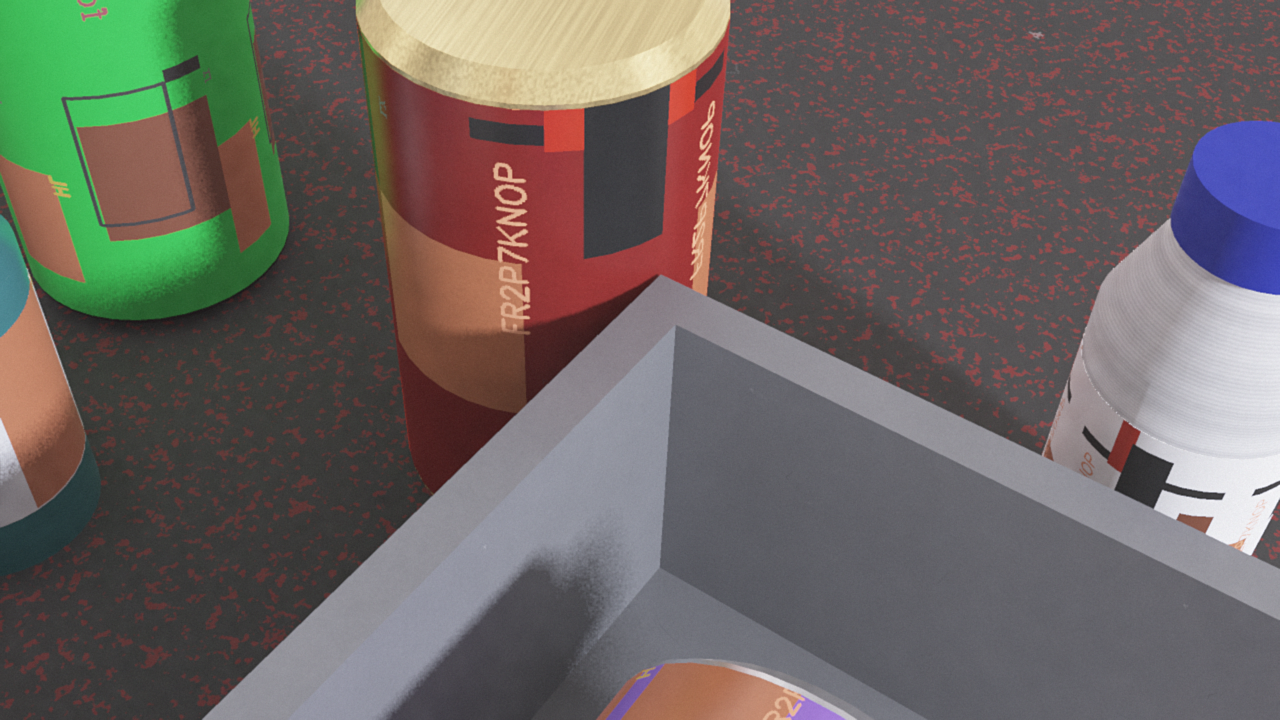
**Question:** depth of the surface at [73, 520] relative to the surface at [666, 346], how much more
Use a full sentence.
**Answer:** The surface at [73, 520] sits deeper in the scene than the surface at [666, 346], by 2.1 in.

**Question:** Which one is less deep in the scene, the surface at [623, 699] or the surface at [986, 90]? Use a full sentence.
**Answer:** Of the surface at [623, 699] and the surface at [986, 90], the shallower in depth is the surface at [623, 699].

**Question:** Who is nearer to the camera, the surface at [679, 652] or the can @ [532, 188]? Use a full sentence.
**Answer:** Looking at the surface at [679, 652] and the can @ [532, 188], the camera sits closer to the can @ [532, 188].

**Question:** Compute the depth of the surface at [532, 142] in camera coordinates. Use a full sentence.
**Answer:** Relative to the camera, the surface at [532, 142] sits at a depth of 9.4 in.

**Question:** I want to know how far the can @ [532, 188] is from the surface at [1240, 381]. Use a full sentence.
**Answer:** The actual distance between the can @ [532, 188] and the surface at [1240, 381] is close to 4.9 in.

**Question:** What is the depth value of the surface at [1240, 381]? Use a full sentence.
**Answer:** Looking through the camera, the surface at [1240, 381] is about 9.6 in away.

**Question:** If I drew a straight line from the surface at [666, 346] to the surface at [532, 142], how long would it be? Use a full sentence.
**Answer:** The distance from the surface at [666, 346] to the surface at [532, 142] is 1.8 in.

